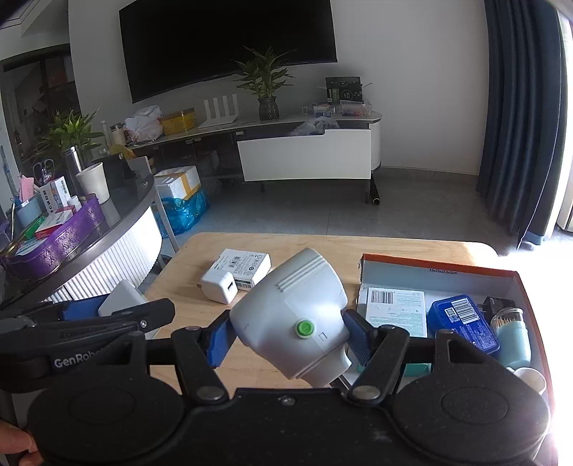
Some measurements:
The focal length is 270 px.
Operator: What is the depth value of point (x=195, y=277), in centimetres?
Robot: Approximately 40.9 cm
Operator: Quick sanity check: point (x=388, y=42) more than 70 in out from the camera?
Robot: No
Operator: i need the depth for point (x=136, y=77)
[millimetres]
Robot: Approximately 1310 mm
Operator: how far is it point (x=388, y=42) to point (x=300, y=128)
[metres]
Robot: Approximately 0.737 m
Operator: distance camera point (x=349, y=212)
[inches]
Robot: Approximately 49.9 in
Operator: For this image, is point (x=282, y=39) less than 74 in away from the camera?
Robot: Yes
